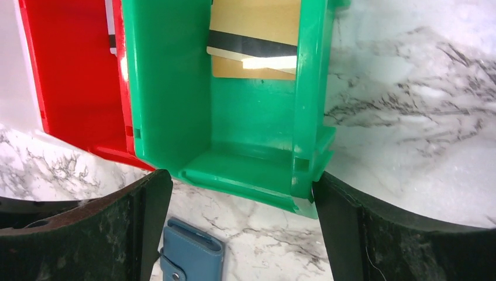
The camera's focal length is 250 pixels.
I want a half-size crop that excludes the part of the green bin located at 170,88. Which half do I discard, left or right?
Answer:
Left
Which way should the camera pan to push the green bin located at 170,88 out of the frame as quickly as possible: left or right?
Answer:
Right
